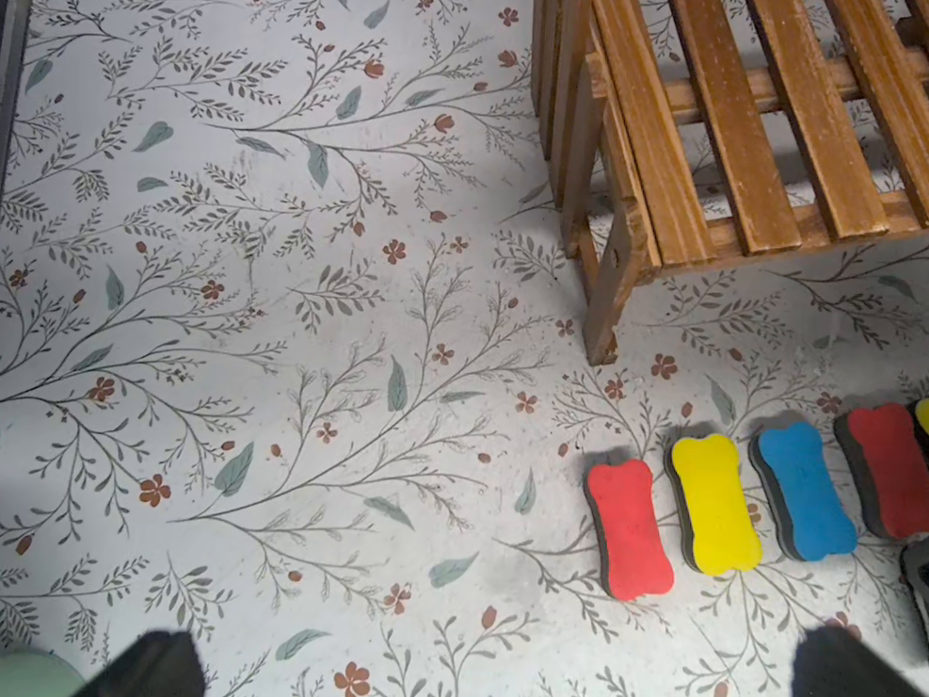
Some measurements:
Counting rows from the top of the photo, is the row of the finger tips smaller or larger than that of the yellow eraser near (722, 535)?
larger
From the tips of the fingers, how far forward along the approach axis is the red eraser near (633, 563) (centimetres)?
~19.0 centimetres
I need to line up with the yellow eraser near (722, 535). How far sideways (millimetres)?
right by 133 millimetres
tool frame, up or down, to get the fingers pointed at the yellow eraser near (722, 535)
down
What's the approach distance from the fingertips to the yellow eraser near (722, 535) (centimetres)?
~20.0 centimetres
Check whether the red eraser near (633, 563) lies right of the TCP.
yes
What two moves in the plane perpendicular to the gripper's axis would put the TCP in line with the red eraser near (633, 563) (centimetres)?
right by 8.3 centimetres / down by 19.3 centimetres
